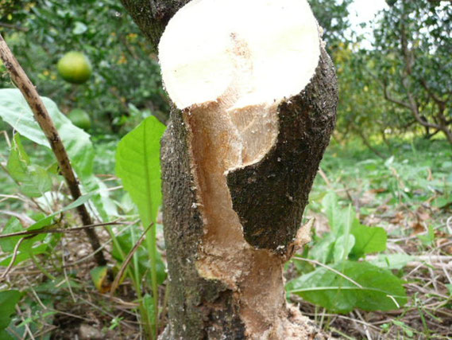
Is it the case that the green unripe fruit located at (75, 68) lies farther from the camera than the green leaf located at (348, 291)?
Yes
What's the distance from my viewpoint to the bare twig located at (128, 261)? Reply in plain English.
Approximately 62.9 cm.
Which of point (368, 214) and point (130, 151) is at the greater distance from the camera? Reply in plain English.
That's point (368, 214).
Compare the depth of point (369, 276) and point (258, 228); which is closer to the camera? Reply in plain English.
Point (258, 228) is nearer.
